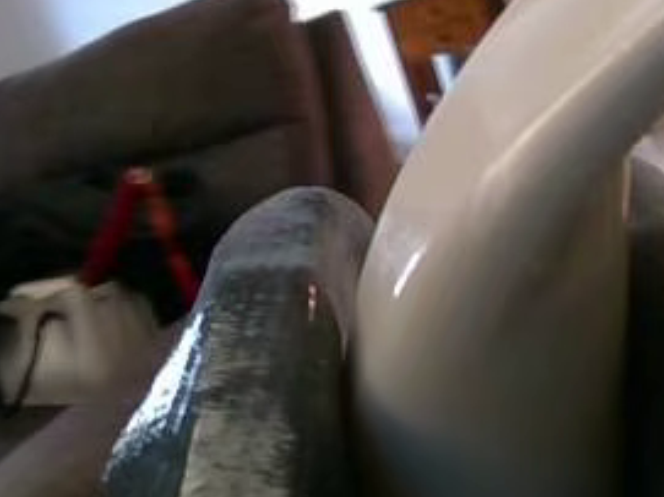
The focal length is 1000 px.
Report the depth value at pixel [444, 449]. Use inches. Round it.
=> 3 inches
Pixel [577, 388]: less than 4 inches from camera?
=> yes
